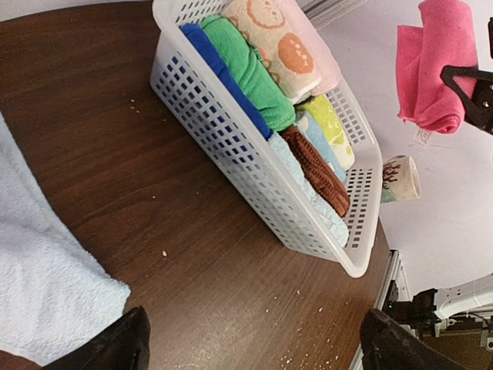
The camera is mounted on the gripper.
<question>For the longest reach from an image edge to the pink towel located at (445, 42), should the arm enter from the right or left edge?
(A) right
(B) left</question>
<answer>(B)</answer>
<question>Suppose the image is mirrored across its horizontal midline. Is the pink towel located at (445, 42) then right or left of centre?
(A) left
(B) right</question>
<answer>(B)</answer>
